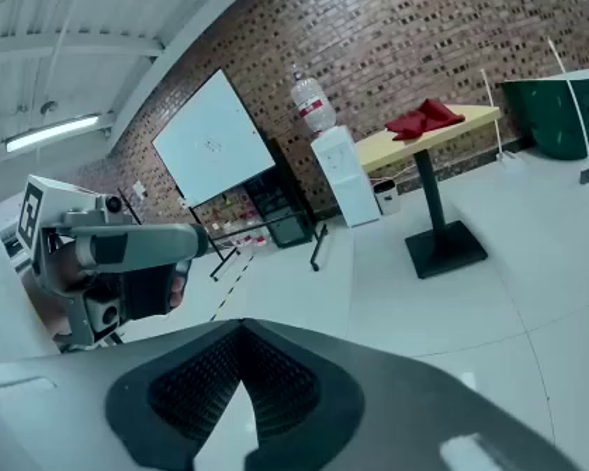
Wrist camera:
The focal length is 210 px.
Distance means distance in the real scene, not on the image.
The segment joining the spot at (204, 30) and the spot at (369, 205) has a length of 7.9 feet.
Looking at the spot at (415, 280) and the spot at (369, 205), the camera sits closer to the spot at (415, 280).
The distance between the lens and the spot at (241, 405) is 3.4 feet.
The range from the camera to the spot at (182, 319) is 6.4 feet.
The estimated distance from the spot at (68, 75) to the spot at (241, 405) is 11.1 feet.
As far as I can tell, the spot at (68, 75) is 3.5 feet from the camera.
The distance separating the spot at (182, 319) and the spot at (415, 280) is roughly 6.9 feet.
